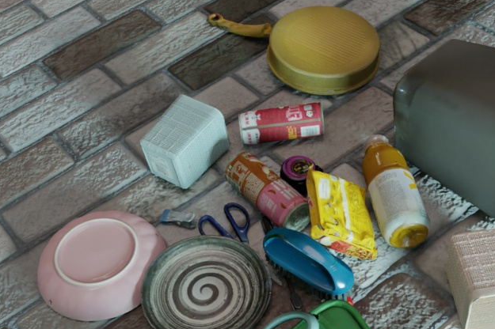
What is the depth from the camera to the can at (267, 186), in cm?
107.4
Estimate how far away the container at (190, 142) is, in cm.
113.7
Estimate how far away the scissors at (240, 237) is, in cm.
104.4
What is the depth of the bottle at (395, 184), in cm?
104.4
